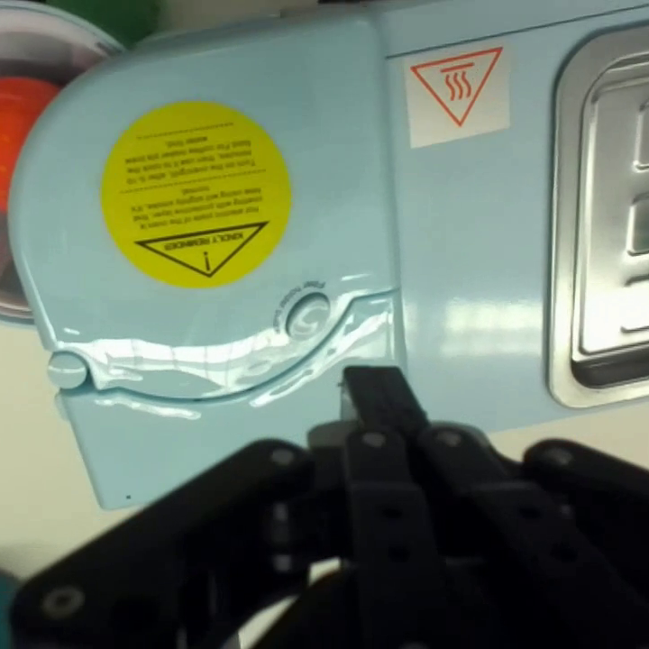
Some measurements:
Taking x to grow rightward, would the offset dx = x_object - x_centre for the round yellow sticker near (x=194, y=190) be negative or positive? -> negative
Should a centred tool travel away from or towards the right side of the frame to grab the round yellow sticker near (x=194, y=190)? -> away from
